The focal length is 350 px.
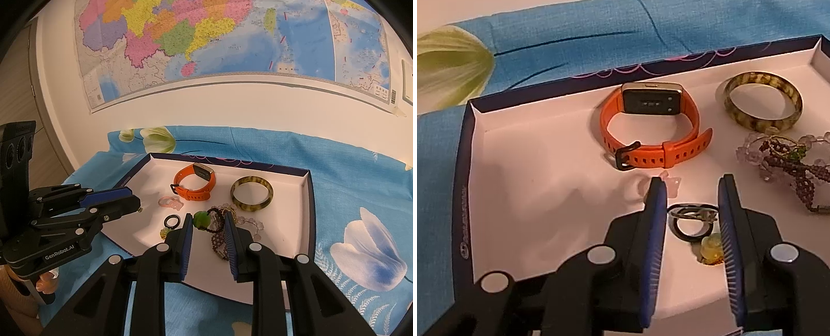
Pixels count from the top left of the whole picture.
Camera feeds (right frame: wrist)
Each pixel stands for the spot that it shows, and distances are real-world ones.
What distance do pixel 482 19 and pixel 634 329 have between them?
0.959 feet

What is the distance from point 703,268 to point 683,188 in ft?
0.17

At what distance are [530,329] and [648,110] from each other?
192 mm

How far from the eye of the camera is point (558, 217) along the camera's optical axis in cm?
20.5

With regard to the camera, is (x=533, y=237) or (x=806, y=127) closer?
(x=533, y=237)

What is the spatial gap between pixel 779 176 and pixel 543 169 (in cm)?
14.9

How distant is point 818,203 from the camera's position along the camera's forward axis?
0.628 feet

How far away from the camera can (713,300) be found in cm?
16.8

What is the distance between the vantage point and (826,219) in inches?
7.33

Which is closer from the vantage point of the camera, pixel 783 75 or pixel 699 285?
pixel 699 285

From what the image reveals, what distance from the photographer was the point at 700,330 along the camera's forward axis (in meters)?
0.16

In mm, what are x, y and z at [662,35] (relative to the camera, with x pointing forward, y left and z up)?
(304, -34, 120)

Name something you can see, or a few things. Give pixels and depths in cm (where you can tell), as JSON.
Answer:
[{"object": "dark ring", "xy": [690, 219]}, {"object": "mottled green bangle", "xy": [762, 100]}, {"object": "orange smartwatch", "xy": [653, 123], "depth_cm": 24.6}, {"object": "small yellow charm", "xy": [711, 251], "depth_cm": 17.7}]

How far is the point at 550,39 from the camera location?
0.29 m

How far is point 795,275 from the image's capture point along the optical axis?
7.1 centimetres

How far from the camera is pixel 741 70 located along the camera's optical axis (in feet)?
0.87

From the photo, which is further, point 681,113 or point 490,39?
point 490,39

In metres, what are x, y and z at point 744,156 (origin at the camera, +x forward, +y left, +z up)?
(0.215, -0.076, 0.006)
